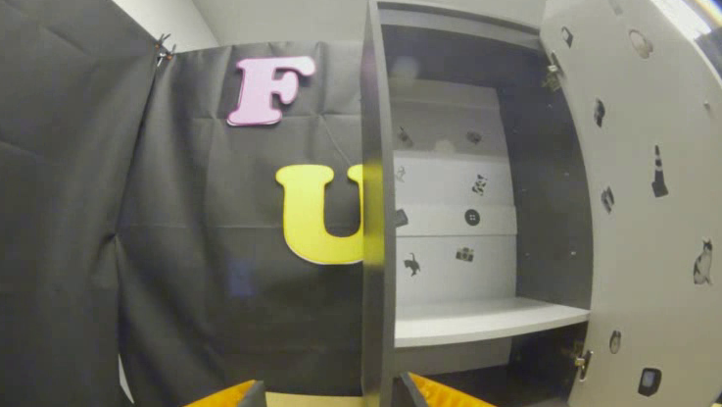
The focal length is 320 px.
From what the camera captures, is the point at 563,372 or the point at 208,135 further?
the point at 208,135

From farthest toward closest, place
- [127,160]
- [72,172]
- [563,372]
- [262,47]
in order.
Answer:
[262,47]
[127,160]
[72,172]
[563,372]

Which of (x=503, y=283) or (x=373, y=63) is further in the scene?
(x=503, y=283)

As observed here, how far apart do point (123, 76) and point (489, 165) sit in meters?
1.342

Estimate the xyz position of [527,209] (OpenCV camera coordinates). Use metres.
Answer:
(0.420, 0.009, 0.712)

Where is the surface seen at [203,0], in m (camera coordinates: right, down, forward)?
(-1.368, -2.184, 2.046)

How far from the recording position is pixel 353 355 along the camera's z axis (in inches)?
33.55

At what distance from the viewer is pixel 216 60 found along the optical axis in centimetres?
112.1

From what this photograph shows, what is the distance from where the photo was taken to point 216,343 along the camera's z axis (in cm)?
84.0

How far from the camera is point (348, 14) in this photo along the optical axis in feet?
7.919

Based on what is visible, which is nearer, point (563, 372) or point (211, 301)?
point (563, 372)

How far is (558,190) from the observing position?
1.907 ft

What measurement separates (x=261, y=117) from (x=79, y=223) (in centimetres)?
75.4

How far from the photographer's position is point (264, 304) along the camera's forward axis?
2.876 feet

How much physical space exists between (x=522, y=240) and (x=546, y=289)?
172mm

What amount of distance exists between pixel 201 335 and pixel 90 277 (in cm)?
43.2

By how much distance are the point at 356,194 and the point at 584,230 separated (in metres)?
0.665

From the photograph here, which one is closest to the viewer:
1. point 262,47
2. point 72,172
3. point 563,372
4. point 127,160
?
point 563,372

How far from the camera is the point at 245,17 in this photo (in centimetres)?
239.4

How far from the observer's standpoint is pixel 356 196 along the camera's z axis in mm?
975

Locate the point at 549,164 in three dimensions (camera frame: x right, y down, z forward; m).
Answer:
(0.427, -0.107, 0.616)

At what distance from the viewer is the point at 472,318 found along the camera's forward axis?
1.669ft

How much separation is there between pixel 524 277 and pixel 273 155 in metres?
0.867
